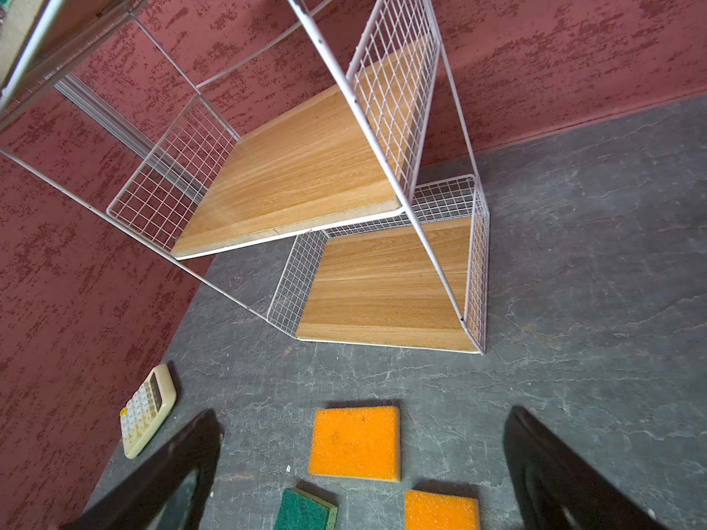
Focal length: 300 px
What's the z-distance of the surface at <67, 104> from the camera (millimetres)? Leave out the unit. 648
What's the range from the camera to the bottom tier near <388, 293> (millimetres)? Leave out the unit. 448
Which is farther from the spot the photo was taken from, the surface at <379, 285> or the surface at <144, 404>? surface at <144, 404>
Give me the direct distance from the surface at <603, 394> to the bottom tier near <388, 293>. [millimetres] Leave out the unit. 260
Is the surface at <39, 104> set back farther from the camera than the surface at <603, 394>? Yes
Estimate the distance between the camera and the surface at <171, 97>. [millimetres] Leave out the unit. 615
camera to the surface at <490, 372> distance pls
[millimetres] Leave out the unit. 338
